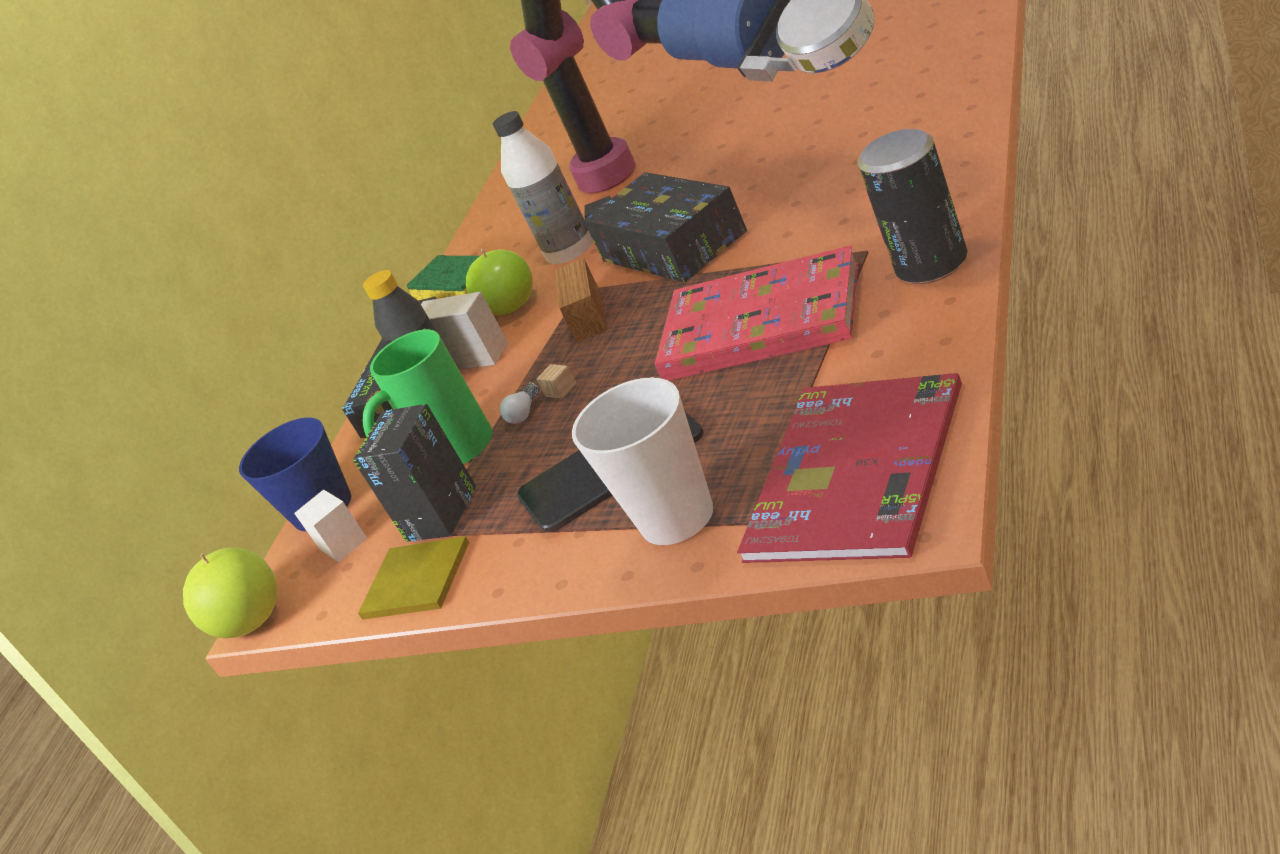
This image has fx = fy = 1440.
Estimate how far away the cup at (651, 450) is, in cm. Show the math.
Physical size ≈ 12.8 cm
Opposite edges: (607, 390), (705, 524)
Size in pixels = √((705 − 607)² + (524 − 390)²) = 166 px
Depth = focal length × physical size ÷ size in pixels = 1440 × 12.8 ÷ 166 = 111.0 cm
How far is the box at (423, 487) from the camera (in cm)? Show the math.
Physical size ≈ 11.9 cm
Opposite edges: (380, 415), (451, 534)
Size in pixels = √((451 − 380)² + (534 − 415)²) = 139 px
Depth = focal length × physical size ÷ size in pixels = 1440 × 11.9 ÷ 139 = 123.3 cm
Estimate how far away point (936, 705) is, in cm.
213.4
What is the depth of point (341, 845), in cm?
165.1
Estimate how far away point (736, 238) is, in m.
1.453
